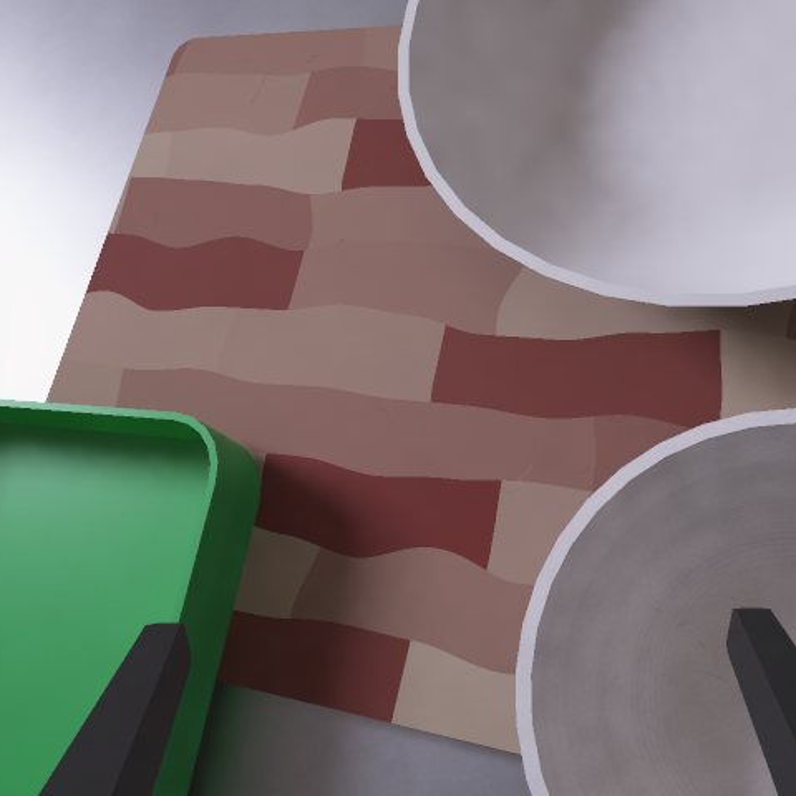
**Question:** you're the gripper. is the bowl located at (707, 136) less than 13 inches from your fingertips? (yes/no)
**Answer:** yes

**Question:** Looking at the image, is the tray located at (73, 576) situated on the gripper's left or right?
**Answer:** left

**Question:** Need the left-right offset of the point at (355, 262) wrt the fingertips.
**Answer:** 1.1 inches to the left

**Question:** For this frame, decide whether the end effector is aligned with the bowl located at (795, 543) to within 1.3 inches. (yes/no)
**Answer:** no

